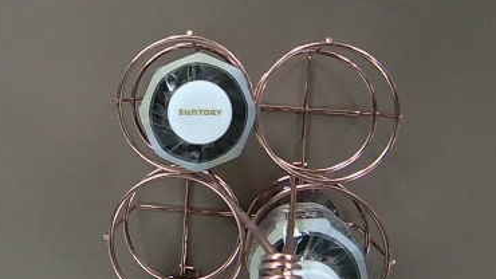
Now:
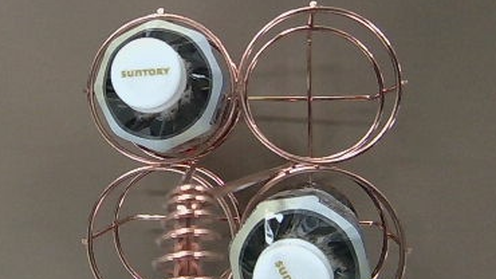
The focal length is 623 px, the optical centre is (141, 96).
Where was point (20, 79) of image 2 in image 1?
[66, 73]
